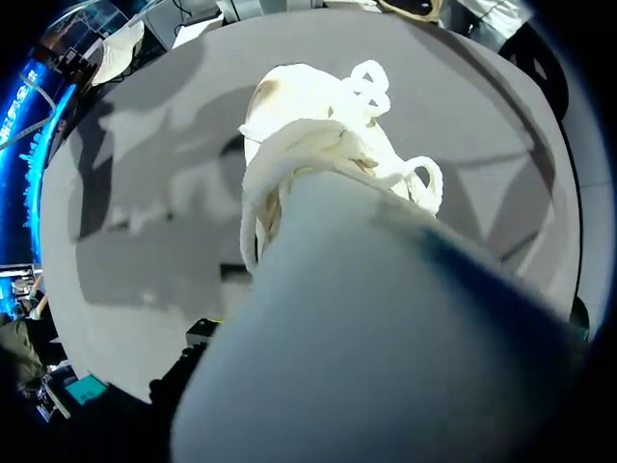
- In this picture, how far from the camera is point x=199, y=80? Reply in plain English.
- 17.0cm from the camera.
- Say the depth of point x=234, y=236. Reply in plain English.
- I'd say 16.4cm.
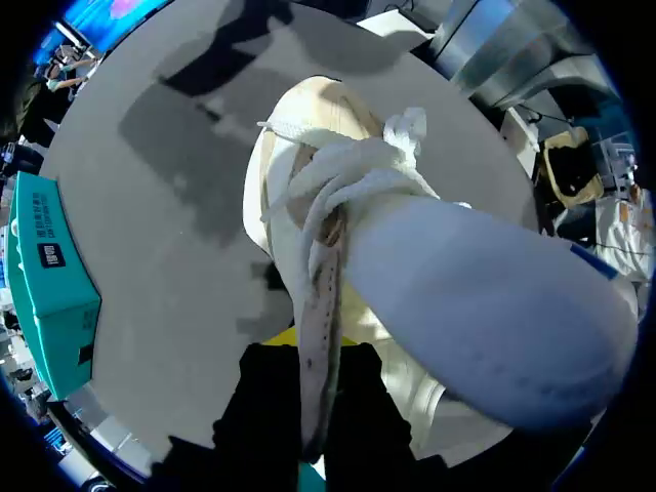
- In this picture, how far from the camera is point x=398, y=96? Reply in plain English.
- 21.7cm from the camera.
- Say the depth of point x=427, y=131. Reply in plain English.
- I'd say 21.9cm.
